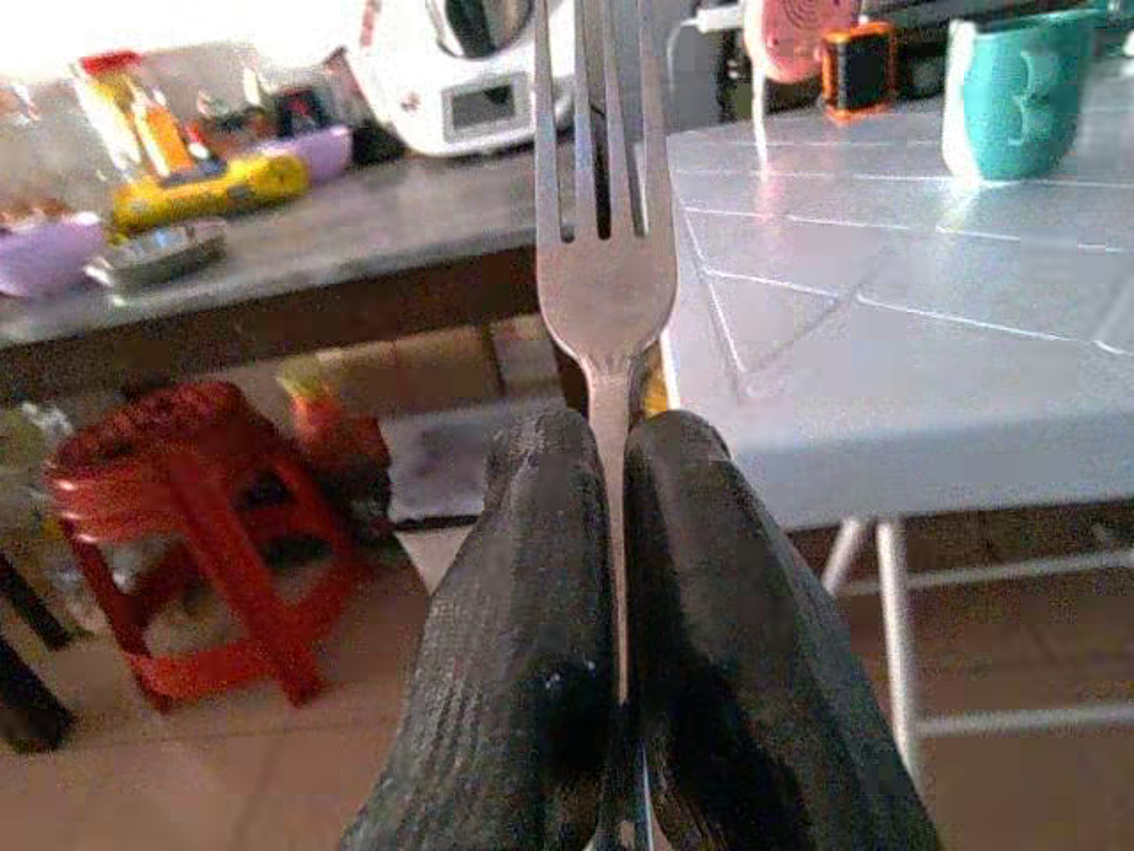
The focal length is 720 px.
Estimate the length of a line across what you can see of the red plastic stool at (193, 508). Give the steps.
Physical size ≈ 49.1 cm
Endpoints: (139, 400), (284, 690)
Size in pixels = √((284 − 139)² + (690 − 400)²) = 324 px
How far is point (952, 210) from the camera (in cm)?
43.5
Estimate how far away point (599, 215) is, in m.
0.128
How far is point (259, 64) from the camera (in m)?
1.176
